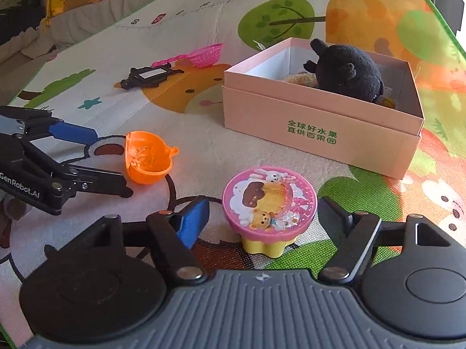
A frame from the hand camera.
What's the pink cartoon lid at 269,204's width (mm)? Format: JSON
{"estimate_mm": 51}
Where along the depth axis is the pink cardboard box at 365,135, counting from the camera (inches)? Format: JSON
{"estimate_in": 8.1}
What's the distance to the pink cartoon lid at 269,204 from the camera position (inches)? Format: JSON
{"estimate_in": 5.2}
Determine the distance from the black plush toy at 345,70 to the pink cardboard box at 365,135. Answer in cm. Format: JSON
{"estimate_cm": 6.8}
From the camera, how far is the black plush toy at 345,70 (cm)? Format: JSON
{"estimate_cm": 22.8}
